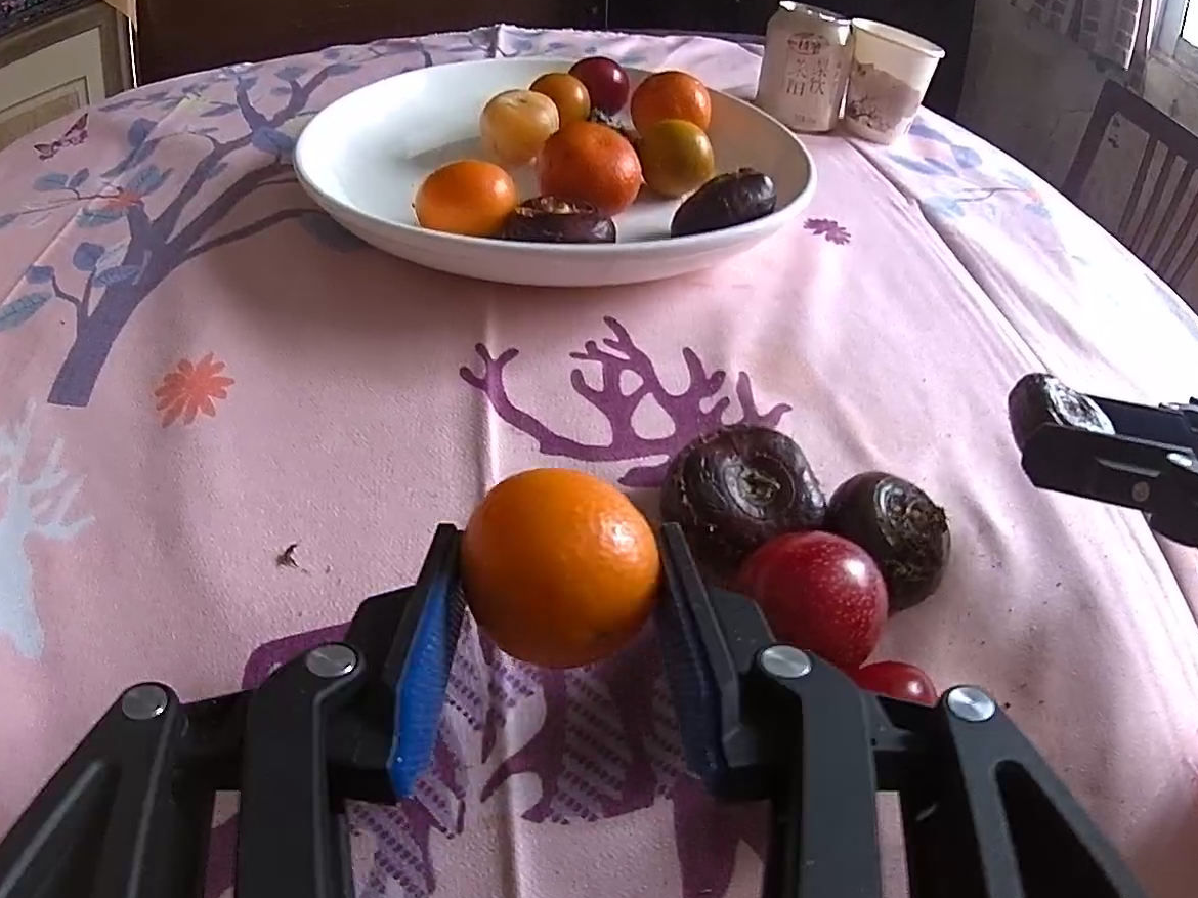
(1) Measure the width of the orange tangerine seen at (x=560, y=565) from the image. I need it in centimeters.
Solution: It's about 3.4 centimeters across.
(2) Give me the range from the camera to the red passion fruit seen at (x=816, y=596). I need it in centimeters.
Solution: About 12.2 centimeters from the camera.
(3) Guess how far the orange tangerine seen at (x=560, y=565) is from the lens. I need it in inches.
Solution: I'd say 3.8 inches.
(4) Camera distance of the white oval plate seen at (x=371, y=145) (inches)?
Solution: Roughly 12.4 inches.
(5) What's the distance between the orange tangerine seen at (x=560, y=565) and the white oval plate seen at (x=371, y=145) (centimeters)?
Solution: Best guess: 28.8 centimeters.
